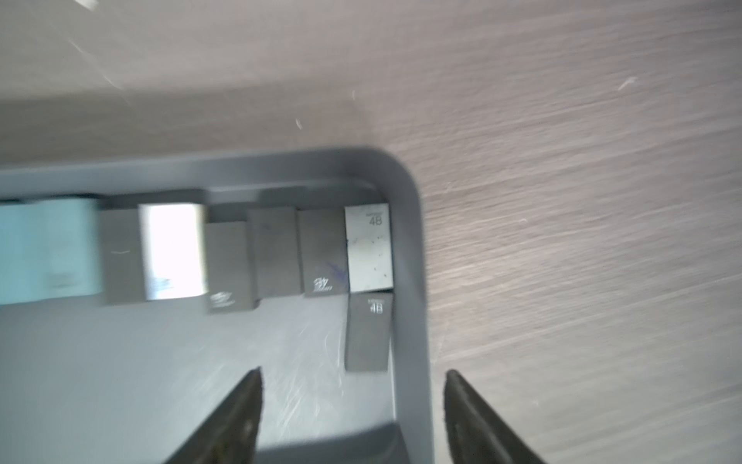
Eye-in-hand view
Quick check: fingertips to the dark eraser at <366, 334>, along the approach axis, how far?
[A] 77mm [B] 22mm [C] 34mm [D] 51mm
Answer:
D
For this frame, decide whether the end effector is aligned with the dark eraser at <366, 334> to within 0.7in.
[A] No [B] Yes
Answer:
A
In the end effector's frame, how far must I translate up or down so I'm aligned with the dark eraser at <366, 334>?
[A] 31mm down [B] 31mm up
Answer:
A
